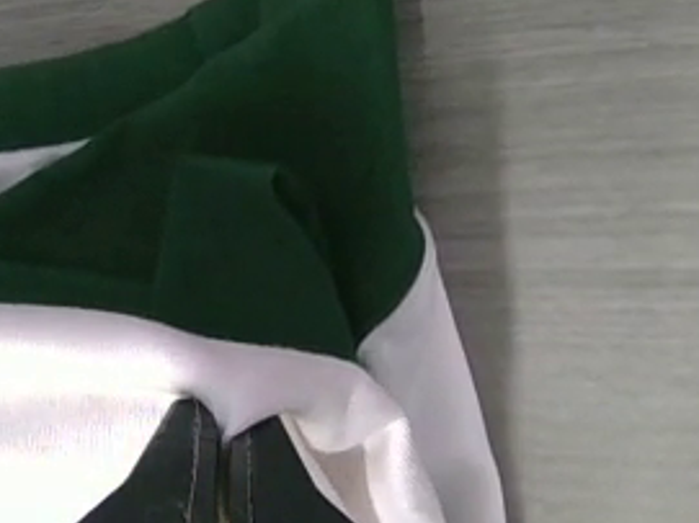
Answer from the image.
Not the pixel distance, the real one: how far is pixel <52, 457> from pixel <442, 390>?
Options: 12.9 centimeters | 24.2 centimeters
12.9 centimeters
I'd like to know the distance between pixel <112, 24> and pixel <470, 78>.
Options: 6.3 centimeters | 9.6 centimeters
9.6 centimeters
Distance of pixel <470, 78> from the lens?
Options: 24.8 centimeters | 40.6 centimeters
24.8 centimeters
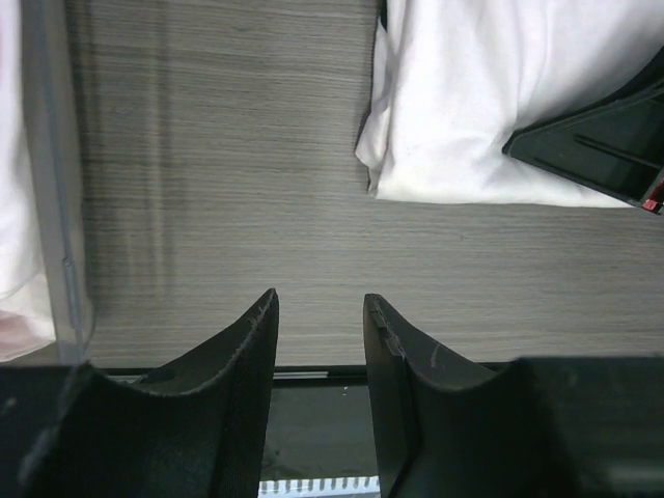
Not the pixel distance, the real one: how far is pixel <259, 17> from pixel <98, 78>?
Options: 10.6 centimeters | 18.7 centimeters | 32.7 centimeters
10.6 centimeters
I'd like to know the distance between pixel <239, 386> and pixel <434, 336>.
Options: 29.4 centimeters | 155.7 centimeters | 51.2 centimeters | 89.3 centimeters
29.4 centimeters
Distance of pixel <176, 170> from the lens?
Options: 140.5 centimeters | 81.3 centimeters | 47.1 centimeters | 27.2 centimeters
27.2 centimeters
